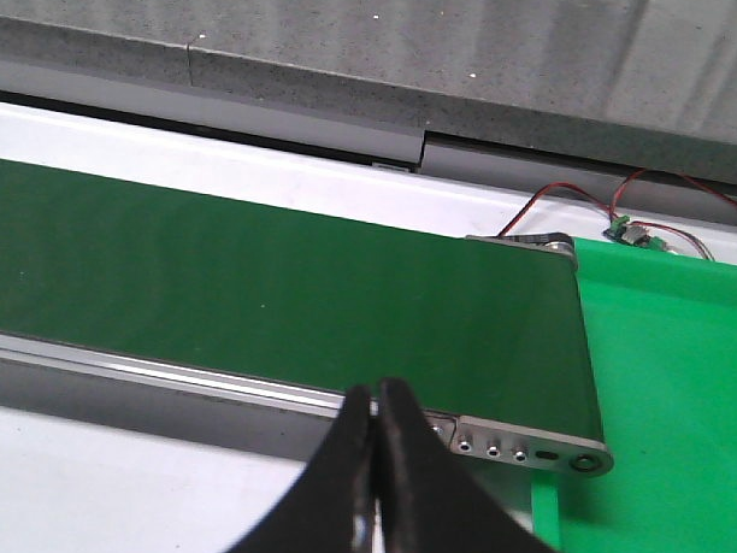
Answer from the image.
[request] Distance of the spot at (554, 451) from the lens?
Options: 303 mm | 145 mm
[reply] 303 mm
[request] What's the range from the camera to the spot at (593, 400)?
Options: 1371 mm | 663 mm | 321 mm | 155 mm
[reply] 321 mm
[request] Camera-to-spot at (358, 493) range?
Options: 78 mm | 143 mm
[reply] 78 mm
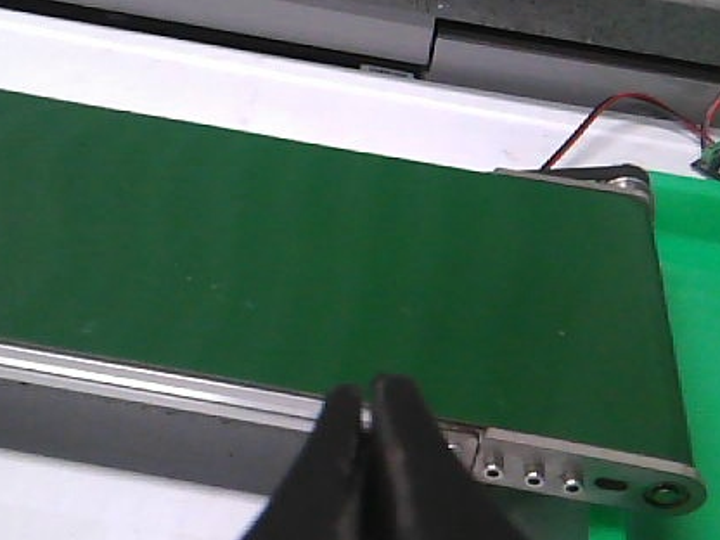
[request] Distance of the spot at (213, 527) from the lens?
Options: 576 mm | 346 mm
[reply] 346 mm
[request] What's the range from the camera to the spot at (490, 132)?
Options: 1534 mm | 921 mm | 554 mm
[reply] 554 mm
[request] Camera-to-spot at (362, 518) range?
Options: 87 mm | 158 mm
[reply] 87 mm
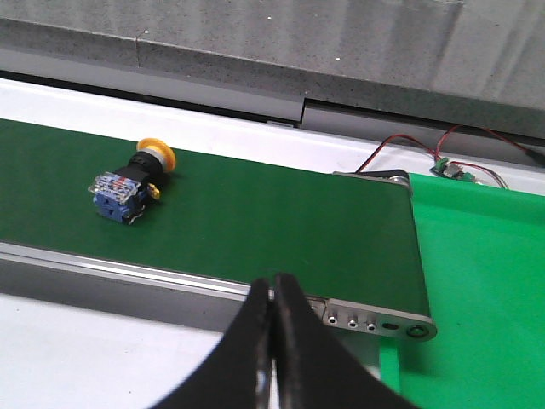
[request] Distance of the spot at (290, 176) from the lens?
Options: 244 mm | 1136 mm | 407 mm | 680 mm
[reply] 407 mm
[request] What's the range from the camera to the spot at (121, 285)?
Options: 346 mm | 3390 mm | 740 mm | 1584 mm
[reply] 346 mm
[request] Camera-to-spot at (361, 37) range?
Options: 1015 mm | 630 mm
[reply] 630 mm
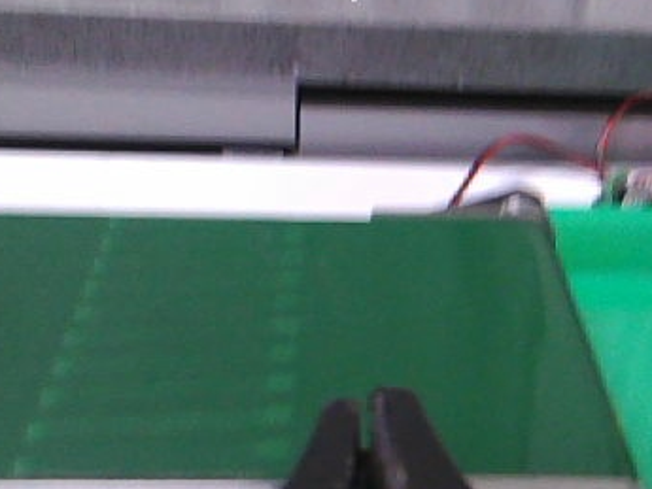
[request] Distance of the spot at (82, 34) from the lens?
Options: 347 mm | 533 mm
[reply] 533 mm
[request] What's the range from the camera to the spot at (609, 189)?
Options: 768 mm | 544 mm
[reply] 544 mm
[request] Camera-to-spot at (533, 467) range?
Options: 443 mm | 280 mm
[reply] 280 mm
